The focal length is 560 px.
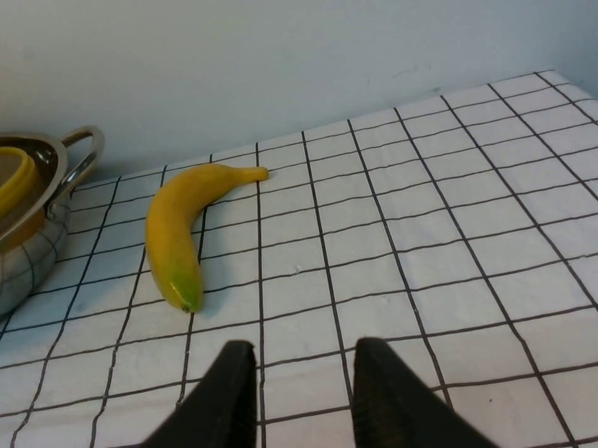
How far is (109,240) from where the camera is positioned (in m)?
0.461

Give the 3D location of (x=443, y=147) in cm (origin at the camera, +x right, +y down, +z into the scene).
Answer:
(11.8, -6.3, 47.1)

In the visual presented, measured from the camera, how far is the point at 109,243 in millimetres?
457

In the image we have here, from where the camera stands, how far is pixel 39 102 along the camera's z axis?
0.507 m

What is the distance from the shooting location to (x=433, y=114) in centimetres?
52.3

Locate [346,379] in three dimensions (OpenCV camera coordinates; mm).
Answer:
(25, 83, 301)

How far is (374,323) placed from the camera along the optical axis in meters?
0.330

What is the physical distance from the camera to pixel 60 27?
1.544 ft

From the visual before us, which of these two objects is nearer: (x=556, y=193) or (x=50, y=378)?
(x=50, y=378)

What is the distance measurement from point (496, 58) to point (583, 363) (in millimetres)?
341

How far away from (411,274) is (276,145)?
8.93 inches

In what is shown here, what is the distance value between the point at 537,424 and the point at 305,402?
0.361ft

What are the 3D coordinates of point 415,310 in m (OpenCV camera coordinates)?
(0.068, 0.050, 0.333)

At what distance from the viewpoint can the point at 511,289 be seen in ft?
1.091

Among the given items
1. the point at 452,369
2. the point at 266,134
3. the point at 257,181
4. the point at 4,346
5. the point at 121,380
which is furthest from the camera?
the point at 266,134

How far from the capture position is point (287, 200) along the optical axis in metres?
0.452

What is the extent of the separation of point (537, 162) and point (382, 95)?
0.170 m

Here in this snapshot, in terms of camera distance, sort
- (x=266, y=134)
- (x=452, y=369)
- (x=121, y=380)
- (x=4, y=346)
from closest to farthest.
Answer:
1. (x=452, y=369)
2. (x=121, y=380)
3. (x=4, y=346)
4. (x=266, y=134)

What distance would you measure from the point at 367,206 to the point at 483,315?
133mm

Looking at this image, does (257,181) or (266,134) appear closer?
(257,181)

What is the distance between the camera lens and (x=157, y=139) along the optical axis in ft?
1.783

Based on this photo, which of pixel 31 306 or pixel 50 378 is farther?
pixel 31 306

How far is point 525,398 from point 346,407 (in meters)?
0.085
